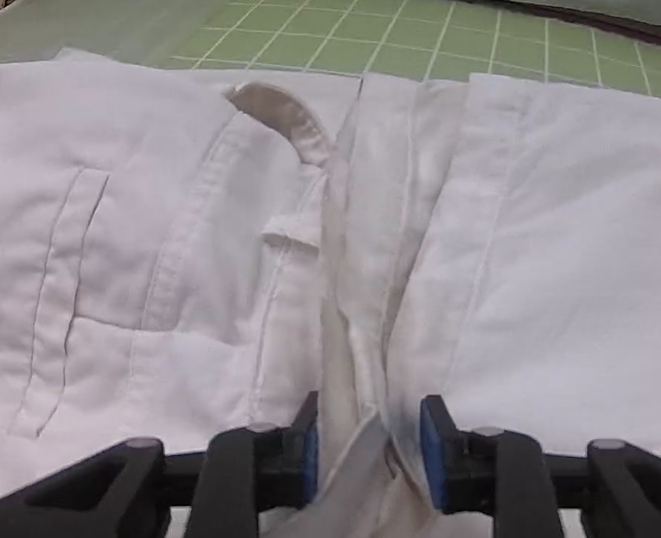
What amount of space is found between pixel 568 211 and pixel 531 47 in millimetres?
216

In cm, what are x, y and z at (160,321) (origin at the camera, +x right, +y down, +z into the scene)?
(-5.1, 1.6, 16.1)

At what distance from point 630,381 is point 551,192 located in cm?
8.3

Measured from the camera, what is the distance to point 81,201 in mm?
179

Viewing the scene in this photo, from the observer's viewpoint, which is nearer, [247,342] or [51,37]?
[247,342]

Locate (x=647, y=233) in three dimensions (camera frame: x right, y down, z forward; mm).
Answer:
(125, -15, 194)

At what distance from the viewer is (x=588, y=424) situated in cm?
15.8

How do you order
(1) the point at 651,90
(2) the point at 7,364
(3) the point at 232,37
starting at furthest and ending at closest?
(3) the point at 232,37 → (1) the point at 651,90 → (2) the point at 7,364

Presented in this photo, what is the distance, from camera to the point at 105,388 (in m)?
0.152

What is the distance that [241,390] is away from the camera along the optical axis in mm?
150

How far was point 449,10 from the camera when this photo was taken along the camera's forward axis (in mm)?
399

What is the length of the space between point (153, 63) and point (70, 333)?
26.8 cm

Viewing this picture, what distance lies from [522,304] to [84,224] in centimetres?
15.4

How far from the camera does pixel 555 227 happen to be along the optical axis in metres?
0.201

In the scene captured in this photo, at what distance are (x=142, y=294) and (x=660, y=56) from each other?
415 mm

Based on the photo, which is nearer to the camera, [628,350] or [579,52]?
[628,350]

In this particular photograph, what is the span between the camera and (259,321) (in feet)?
0.523

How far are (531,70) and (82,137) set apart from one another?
0.287 meters

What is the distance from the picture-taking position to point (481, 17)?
1.284 feet

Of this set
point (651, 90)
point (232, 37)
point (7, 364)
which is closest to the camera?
point (7, 364)

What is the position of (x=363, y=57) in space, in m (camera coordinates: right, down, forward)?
(0.021, -0.141, 0.352)

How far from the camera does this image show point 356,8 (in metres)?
0.403

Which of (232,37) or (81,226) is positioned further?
(232,37)
